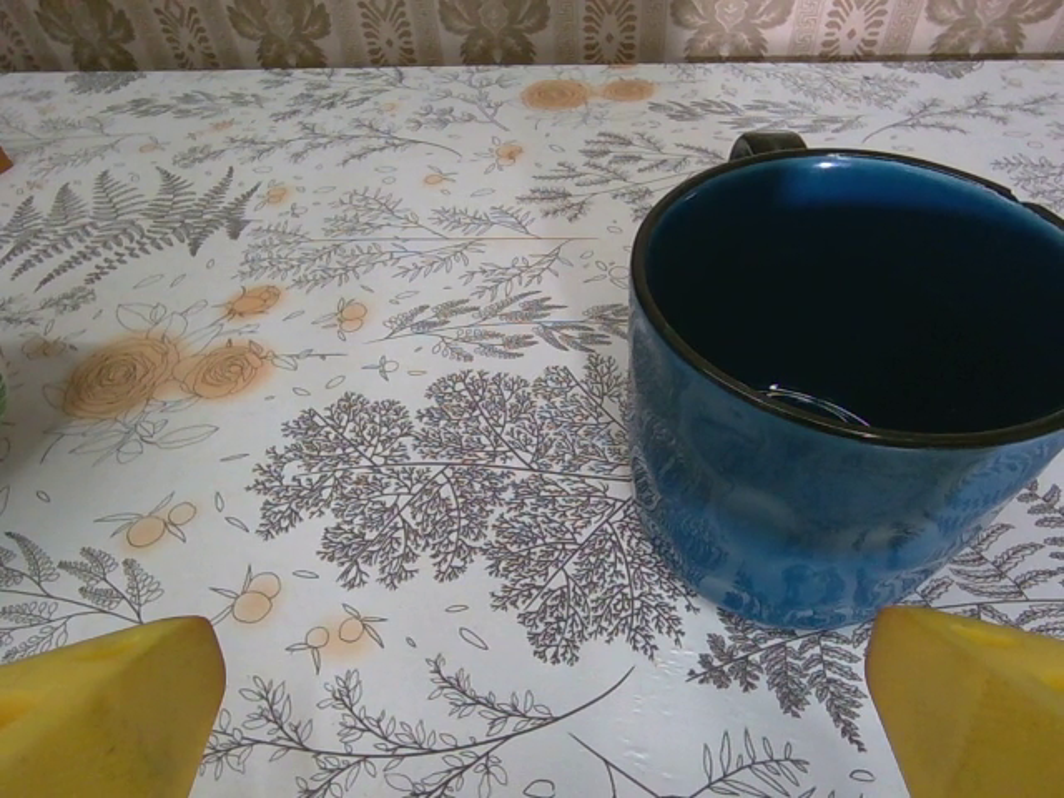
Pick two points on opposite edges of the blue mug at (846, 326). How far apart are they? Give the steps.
Actual size ~ 11.3 cm
Opposite edges: (846, 150), (846, 624)
Apparent size = 624 - 150 = 474 px
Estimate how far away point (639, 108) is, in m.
0.35
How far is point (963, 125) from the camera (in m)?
0.32
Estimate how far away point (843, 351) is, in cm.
17.9
